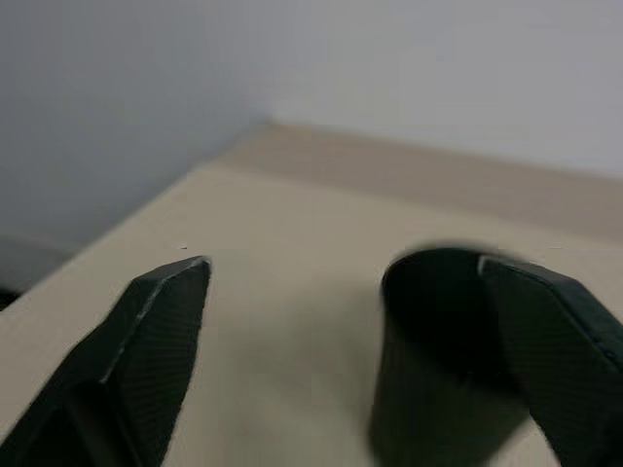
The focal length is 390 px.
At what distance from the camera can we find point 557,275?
0.078 m

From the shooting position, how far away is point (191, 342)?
0.088 m

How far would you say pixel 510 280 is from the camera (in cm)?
8.8

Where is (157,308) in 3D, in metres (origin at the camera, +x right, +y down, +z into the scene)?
(-0.028, 0.014, 0.070)

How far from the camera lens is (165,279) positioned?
0.075 metres

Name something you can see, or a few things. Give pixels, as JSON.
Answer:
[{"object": "cup", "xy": [438, 361]}]

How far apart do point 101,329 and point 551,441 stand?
0.085m

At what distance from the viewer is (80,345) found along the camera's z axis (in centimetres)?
6.3

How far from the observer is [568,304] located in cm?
6.8

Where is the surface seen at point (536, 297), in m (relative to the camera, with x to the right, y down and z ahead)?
(0.045, 0.013, 0.076)

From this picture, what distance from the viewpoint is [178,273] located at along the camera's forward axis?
0.270ft

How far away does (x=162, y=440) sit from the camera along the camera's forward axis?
0.070 meters
